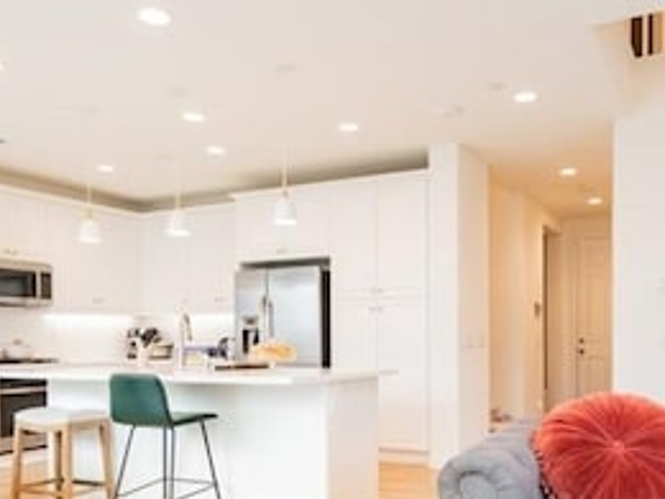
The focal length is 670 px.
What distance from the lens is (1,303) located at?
20.4 ft

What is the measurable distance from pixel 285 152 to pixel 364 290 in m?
1.38

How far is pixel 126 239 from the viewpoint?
779 centimetres

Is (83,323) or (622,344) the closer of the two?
(622,344)

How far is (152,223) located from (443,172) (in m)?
3.72

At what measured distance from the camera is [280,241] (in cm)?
653

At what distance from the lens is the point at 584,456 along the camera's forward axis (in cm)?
225

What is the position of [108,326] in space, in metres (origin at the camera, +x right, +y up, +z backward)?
(-2.47, -0.91, -7.69)

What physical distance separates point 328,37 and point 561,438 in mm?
2424

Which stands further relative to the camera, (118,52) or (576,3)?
(118,52)

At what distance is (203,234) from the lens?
7.48m

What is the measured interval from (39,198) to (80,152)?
3.16 ft

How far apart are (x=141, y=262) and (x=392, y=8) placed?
17.4 ft

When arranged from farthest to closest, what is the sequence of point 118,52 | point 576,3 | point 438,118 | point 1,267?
1. point 1,267
2. point 438,118
3. point 118,52
4. point 576,3

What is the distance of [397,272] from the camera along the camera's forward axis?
5857 millimetres

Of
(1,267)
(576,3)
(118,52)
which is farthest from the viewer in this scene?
(1,267)

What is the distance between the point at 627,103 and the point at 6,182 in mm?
5669

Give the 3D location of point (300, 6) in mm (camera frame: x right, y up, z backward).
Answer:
(-131, 1121, -3404)

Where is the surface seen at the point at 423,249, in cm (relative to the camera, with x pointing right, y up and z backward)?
(80, -3, -576)

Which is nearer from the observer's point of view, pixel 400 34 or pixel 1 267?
pixel 400 34

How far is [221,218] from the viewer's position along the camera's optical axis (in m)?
7.39

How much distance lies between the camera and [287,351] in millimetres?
4407

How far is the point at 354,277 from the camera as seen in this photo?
6078mm
